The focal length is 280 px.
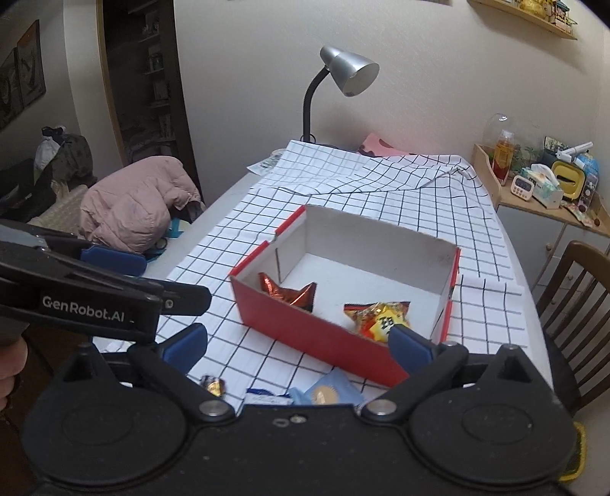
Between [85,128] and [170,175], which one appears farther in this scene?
[85,128]

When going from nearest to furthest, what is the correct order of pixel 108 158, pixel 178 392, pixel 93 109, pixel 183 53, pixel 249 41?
pixel 178 392, pixel 249 41, pixel 183 53, pixel 93 109, pixel 108 158

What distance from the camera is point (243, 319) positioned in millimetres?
429

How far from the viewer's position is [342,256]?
0.53m

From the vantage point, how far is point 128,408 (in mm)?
49

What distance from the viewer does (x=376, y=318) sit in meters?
0.36

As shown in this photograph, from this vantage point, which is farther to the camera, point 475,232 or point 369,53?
point 369,53

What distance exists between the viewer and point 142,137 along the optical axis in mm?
3014

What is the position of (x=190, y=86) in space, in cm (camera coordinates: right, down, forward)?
(-50.4, -80.5, 106.3)

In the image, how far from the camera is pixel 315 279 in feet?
1.68

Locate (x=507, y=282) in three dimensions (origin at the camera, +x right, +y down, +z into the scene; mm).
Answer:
(427, 45, 469)

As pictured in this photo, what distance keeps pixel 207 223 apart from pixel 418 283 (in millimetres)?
505

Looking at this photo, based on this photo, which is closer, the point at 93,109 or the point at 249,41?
the point at 249,41

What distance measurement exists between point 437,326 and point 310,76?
39.00 inches

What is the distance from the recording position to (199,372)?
372 millimetres

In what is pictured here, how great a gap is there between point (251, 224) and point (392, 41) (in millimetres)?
831

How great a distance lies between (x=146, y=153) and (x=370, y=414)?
3815 mm

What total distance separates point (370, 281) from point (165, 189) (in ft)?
3.11

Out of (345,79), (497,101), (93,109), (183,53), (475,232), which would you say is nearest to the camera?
(475,232)

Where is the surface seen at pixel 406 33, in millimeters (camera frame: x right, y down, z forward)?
(379, -803, 711)

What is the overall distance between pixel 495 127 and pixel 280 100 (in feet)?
2.73

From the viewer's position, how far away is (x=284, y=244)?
476 millimetres

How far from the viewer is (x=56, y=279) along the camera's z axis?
0.232 ft
